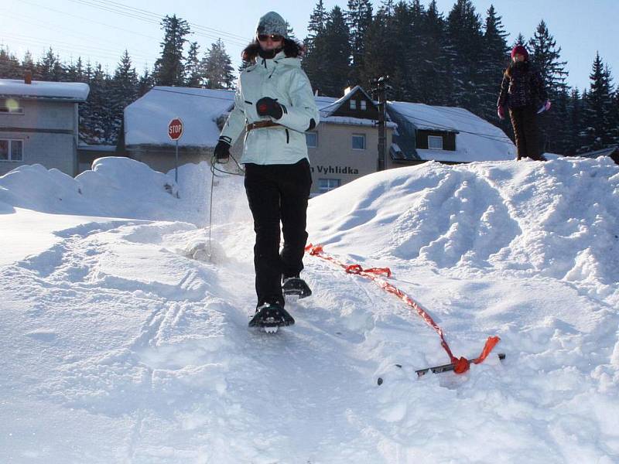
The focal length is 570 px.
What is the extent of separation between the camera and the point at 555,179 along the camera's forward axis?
6.17 m

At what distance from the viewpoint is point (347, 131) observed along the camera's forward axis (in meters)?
35.1

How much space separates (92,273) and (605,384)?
3259 millimetres

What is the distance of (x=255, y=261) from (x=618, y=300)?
254 centimetres

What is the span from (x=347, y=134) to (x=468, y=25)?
115 feet

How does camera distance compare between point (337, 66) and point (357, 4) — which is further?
point (357, 4)

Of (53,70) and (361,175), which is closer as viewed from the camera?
(361,175)

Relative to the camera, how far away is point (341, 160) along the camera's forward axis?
34.8 meters

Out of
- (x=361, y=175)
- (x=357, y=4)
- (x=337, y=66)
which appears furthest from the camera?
(x=357, y=4)

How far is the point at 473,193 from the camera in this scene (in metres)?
6.59

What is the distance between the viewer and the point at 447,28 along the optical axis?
62625mm

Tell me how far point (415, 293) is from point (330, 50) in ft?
190

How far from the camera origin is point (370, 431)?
94.8 inches

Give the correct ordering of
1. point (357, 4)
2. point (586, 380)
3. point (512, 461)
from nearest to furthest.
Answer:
point (512, 461) < point (586, 380) < point (357, 4)

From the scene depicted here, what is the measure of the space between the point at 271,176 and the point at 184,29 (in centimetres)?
7268

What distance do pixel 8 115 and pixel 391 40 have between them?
36769 mm

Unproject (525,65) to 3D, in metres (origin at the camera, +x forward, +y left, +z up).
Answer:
(7.82, -2.97, 2.29)

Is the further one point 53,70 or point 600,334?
point 53,70

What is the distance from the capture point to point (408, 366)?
2.90 metres

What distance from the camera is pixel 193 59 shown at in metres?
69.7

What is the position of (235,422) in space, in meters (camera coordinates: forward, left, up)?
(2.37, 0.31, -0.79)

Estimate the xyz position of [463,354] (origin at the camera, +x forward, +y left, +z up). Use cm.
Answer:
(311, -84, -67)

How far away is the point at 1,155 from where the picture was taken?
95.5ft
